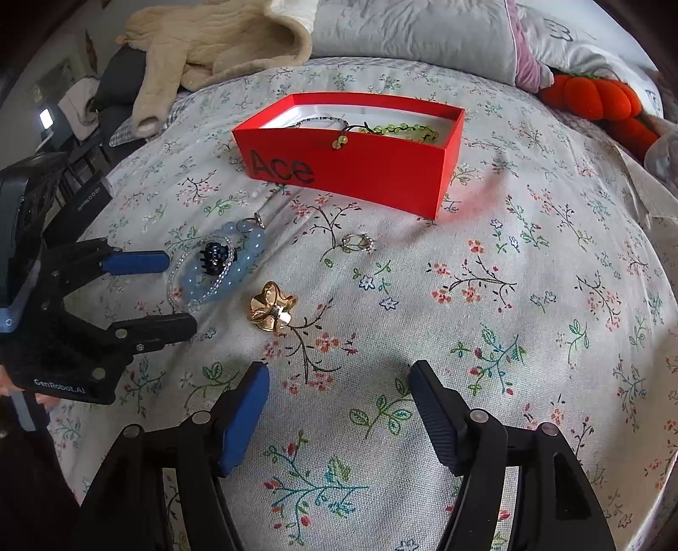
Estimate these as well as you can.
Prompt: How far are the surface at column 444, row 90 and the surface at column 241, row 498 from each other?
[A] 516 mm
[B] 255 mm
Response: [A] 516 mm

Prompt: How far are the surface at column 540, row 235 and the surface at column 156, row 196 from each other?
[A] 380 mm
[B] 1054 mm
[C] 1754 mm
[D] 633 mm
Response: [A] 380 mm

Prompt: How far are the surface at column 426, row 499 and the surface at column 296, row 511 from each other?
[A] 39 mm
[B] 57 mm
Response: [B] 57 mm

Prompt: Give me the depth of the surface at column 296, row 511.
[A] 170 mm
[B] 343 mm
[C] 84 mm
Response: [C] 84 mm

